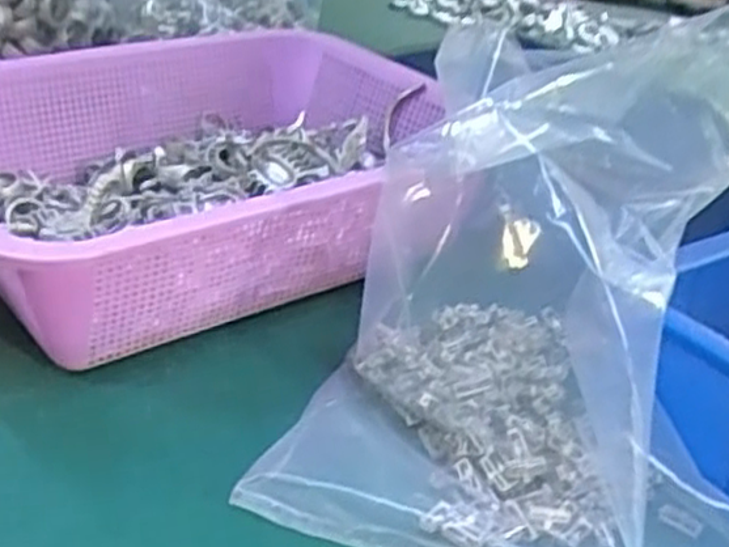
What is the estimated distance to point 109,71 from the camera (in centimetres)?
53.0

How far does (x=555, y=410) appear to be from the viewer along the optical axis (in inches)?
15.10

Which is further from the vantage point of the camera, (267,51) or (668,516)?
(267,51)

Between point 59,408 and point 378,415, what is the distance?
0.137 m

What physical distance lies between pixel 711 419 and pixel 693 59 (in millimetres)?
136

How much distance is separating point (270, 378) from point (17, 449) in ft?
0.368

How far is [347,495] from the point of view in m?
0.339

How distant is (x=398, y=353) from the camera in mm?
411

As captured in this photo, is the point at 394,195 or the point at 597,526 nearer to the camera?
the point at 597,526

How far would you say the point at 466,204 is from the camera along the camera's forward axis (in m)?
0.473

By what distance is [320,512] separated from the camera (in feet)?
1.113

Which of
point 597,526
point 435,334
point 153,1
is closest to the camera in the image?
point 597,526

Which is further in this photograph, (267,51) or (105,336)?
(267,51)

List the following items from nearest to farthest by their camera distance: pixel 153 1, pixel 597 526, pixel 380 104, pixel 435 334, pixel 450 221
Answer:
pixel 597 526 → pixel 435 334 → pixel 450 221 → pixel 380 104 → pixel 153 1

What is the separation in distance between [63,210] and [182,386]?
0.133 m

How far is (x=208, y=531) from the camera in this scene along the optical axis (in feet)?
1.083

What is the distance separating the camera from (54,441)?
360 mm

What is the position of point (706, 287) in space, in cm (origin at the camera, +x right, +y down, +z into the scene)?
(15.2, 0.6, 42.2)

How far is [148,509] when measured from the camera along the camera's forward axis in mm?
336

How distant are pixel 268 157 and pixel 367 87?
109 millimetres

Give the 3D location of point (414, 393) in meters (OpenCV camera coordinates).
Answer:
(0.021, 0.051, 0.390)

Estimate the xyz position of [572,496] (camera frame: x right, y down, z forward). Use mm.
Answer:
(81, 87, 364)

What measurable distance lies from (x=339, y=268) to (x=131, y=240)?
0.466 ft
